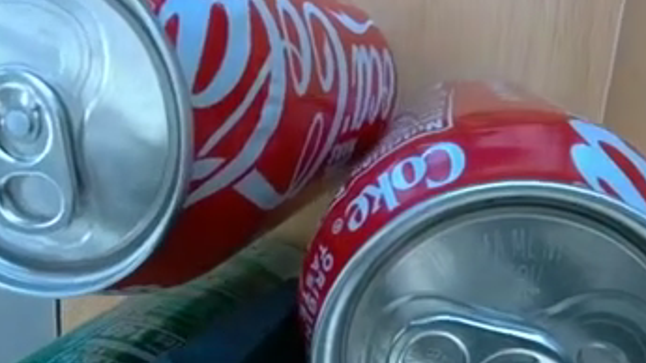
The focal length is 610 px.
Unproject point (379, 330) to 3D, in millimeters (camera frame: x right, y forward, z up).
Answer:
(7, 77, -19)

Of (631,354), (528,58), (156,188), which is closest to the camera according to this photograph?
(631,354)

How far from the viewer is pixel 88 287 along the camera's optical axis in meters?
0.10

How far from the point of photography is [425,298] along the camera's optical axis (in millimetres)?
76

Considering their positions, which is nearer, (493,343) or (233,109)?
(493,343)

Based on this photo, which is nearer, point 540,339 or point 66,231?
point 540,339

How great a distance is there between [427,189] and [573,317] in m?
0.03

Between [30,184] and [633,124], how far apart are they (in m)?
0.20

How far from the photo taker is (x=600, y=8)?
0.18 meters

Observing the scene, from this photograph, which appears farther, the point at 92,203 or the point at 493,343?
the point at 92,203

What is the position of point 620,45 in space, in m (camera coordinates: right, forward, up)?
(0.113, 0.217, 0.052)

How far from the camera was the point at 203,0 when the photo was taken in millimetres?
98

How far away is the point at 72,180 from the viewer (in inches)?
3.77

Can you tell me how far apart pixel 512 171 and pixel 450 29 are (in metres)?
0.13

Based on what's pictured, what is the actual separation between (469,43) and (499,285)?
0.14 m

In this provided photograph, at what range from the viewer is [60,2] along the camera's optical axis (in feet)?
0.31

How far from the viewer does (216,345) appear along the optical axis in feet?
0.26

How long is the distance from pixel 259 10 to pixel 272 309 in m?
0.05

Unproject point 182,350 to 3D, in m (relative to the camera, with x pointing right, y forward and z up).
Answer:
(-0.017, 0.080, -0.021)

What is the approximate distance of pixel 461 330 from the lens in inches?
2.90

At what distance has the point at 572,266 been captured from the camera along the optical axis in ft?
0.23

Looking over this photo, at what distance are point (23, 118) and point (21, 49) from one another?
10mm

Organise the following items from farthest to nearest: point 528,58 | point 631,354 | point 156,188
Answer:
point 528,58 > point 156,188 > point 631,354
